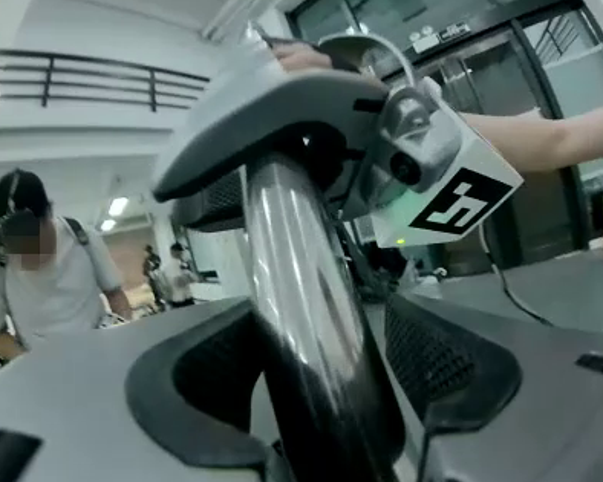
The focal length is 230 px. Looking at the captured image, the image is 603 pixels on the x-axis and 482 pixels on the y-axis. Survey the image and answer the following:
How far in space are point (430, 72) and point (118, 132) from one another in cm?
351.6

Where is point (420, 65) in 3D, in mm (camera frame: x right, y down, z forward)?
(1338, -1955, 1911)

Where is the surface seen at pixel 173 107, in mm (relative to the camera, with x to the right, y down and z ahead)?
(-1801, -1704, 2635)

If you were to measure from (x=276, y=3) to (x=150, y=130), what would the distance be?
9.154 feet

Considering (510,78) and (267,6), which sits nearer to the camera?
(510,78)

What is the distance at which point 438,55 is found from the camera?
1.753 metres

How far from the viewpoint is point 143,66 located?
2.220 metres

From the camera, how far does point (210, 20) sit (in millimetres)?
2857

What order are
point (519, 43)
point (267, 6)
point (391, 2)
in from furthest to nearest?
point (267, 6), point (391, 2), point (519, 43)

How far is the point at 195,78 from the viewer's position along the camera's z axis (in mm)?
2829

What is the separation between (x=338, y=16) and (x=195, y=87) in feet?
8.021

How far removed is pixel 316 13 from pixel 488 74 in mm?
2802

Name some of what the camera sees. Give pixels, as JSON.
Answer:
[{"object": "chrome wand", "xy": [300, 271]}]

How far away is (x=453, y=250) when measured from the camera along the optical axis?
2.443 meters

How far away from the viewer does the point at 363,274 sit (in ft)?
8.839

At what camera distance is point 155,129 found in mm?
2245

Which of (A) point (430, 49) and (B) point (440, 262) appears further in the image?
(B) point (440, 262)

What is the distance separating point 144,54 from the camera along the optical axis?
2.255 metres
